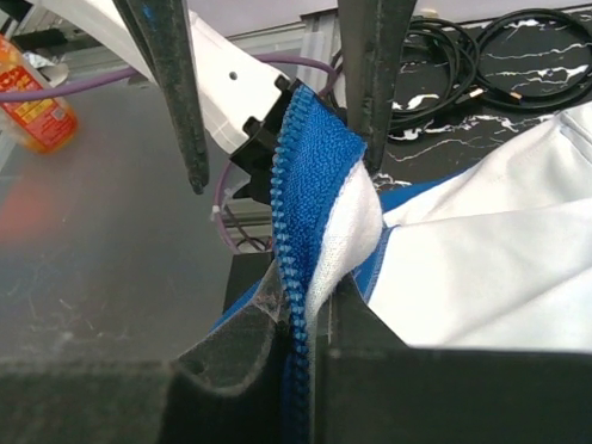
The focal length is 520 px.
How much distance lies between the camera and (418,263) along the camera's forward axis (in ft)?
1.398

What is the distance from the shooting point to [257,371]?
6.8 centimetres

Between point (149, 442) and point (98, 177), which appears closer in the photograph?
point (149, 442)

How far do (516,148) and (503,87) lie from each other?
128 millimetres

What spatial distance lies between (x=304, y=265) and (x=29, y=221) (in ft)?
2.106

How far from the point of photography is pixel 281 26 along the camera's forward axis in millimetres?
720

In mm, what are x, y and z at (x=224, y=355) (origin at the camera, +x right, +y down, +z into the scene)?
(-11, 20, 80)

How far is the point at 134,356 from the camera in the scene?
0.500 meters

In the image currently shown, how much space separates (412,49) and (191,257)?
0.357 metres

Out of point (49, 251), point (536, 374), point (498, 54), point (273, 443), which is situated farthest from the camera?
point (49, 251)

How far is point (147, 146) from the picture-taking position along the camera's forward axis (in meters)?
0.665

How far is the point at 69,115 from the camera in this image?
713 millimetres

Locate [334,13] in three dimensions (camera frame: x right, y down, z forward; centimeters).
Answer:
(5.4, -28.5, 69.7)

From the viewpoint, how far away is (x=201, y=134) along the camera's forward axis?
137 millimetres

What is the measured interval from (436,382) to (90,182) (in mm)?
683

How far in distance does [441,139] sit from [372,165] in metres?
0.404

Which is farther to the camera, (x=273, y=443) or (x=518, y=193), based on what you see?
(x=518, y=193)

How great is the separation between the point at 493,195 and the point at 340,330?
0.375 m

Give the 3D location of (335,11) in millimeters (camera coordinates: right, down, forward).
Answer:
(56, -290, 701)

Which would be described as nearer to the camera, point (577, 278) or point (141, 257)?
point (577, 278)

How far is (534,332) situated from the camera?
0.341 meters

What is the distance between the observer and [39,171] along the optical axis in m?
0.705

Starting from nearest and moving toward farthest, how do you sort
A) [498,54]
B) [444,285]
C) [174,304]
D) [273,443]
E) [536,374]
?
[536,374] → [273,443] → [444,285] → [174,304] → [498,54]
